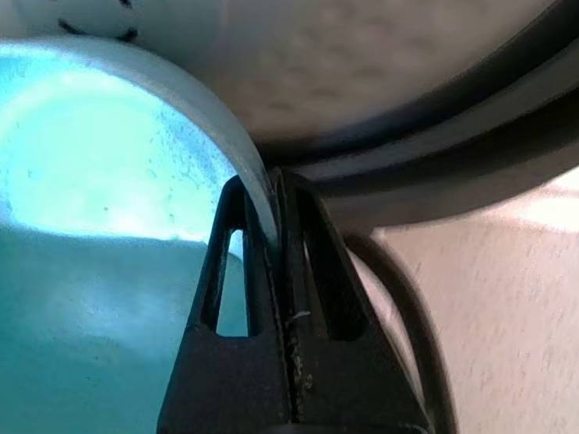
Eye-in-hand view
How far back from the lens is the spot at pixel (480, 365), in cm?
40.2cm
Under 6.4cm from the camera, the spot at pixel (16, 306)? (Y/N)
N
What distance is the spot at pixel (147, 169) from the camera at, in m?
0.149m
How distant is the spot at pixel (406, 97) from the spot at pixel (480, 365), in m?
0.310m
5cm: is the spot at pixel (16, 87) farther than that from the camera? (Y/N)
Y
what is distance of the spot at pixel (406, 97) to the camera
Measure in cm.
15.2cm
